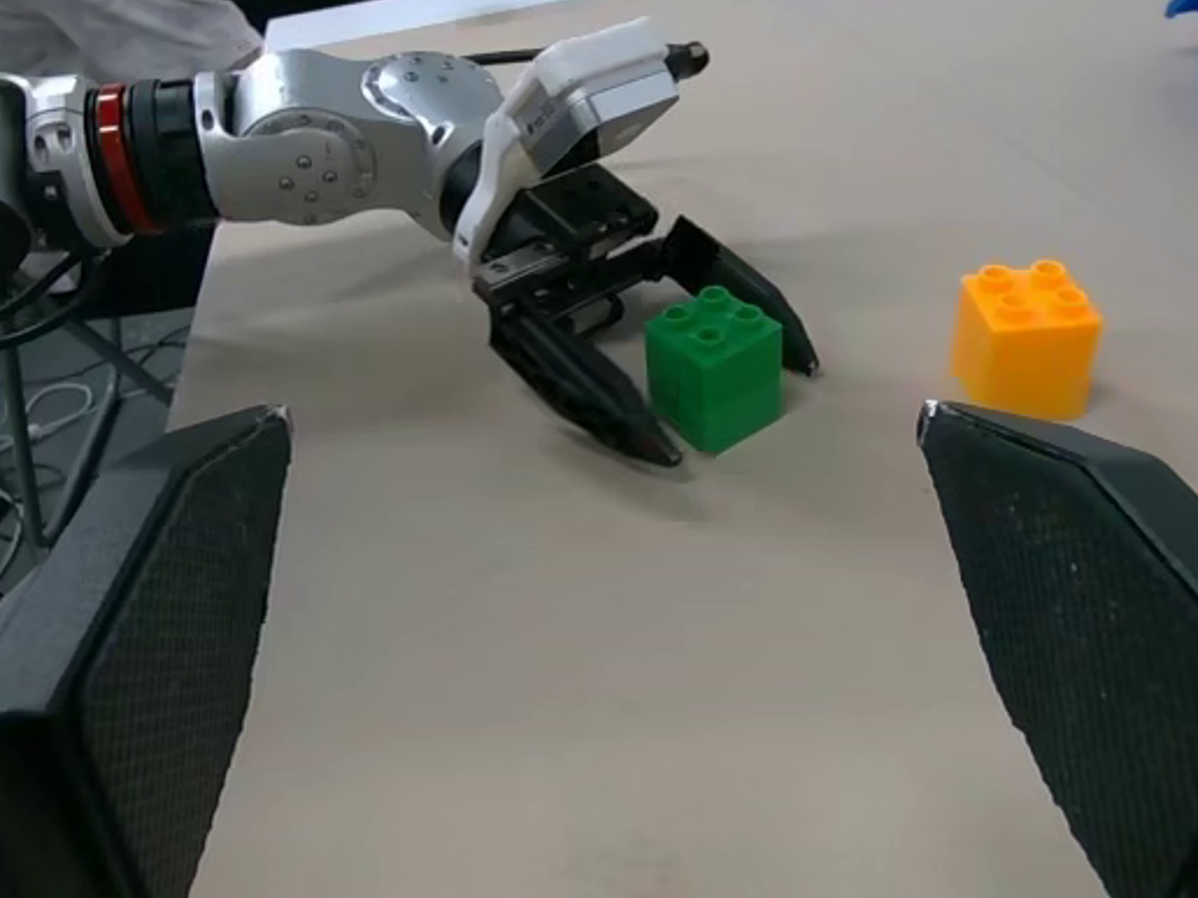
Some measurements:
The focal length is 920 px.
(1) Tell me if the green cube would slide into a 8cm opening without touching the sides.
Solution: Yes
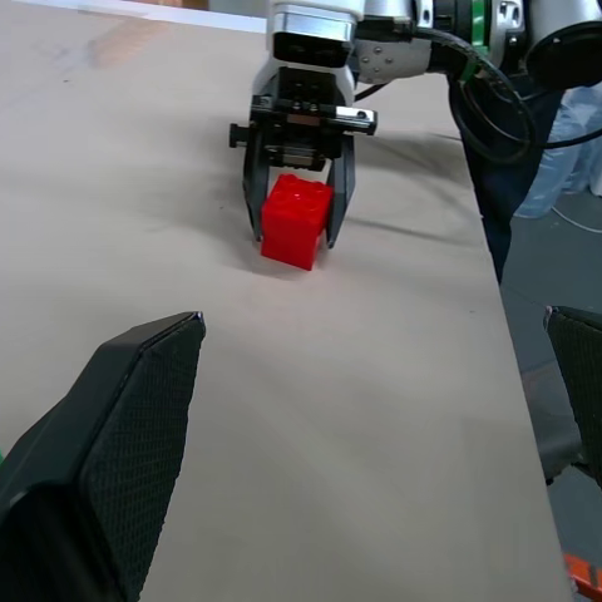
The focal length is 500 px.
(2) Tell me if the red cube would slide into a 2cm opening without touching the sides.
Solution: No
